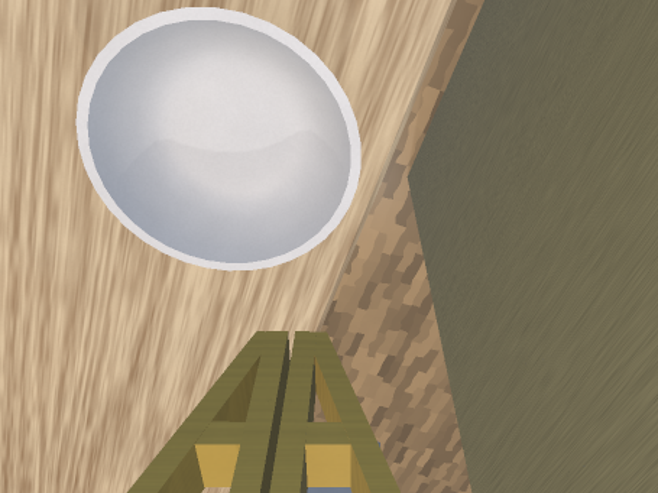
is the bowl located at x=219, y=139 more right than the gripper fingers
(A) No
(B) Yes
A
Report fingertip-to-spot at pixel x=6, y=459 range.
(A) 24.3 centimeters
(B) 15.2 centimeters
A
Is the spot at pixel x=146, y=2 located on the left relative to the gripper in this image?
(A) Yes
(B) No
A
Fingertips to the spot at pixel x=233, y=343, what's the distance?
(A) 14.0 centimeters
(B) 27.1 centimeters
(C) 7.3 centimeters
A
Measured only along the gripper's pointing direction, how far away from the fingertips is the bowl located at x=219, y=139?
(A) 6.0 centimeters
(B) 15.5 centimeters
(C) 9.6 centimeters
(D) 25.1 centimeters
C
